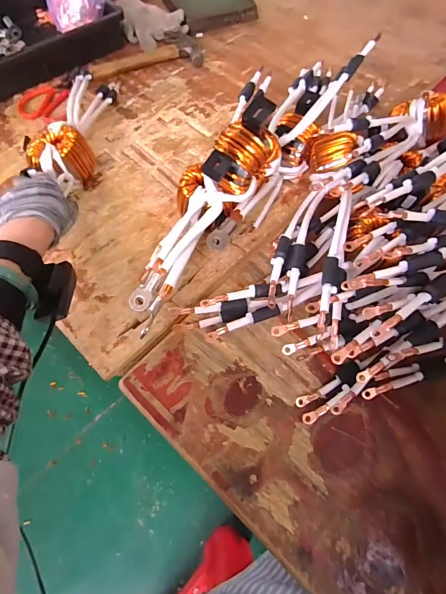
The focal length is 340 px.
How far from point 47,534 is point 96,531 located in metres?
0.129

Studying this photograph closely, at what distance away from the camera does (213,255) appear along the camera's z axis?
46.9cm

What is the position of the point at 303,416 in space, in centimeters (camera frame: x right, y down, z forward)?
(8.9, 13.2, 37.2)

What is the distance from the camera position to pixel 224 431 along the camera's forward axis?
36.8cm

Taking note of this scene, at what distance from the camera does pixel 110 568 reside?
88.1 centimetres

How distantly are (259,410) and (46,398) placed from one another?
0.921m

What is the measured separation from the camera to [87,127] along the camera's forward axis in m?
0.579

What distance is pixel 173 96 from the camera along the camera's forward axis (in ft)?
2.038

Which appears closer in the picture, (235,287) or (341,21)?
(235,287)

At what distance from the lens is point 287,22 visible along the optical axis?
72.5 cm

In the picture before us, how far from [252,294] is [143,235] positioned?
20.2cm

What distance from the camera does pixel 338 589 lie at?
1.007 feet

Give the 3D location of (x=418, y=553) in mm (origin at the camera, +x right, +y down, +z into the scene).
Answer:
(188, 247, 323)

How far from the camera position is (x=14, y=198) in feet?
1.274

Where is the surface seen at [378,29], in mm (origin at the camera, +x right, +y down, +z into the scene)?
(339, -584, 733)

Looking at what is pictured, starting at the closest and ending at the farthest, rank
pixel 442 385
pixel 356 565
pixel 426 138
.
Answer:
pixel 356 565
pixel 442 385
pixel 426 138

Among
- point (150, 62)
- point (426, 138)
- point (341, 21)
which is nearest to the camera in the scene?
point (426, 138)

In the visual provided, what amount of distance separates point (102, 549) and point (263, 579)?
2.231 ft

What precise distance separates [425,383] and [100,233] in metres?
0.464

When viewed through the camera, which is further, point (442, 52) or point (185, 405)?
point (442, 52)

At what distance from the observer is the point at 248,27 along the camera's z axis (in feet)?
2.349

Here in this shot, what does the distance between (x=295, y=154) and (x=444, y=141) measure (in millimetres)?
201

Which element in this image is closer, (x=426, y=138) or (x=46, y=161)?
(x=46, y=161)
